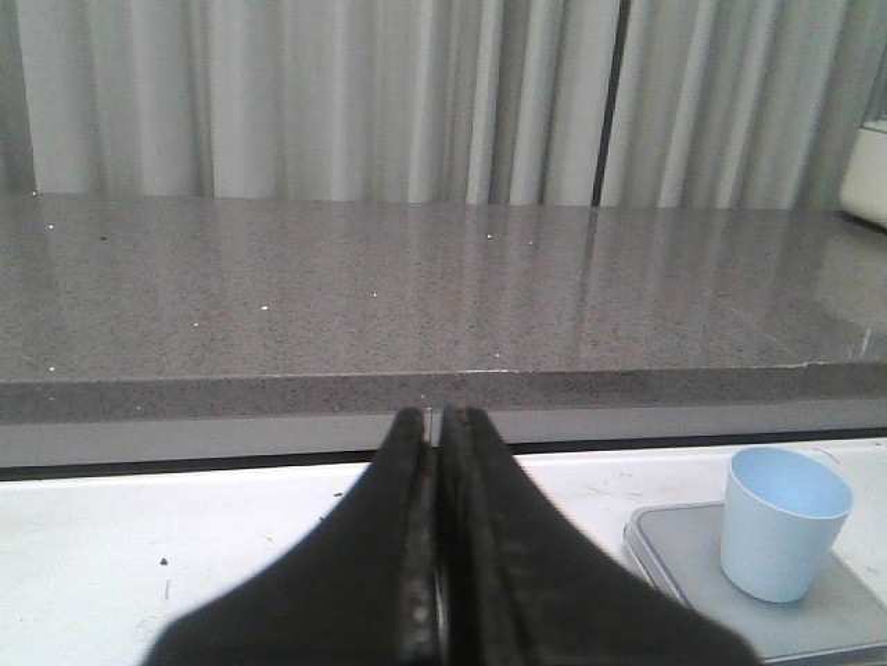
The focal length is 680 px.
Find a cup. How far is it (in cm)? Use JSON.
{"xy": [785, 523], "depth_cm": 42.9}
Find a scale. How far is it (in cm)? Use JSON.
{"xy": [671, 541], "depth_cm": 51.2}
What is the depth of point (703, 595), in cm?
46.7
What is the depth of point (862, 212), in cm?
119.5
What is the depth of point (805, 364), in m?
0.678
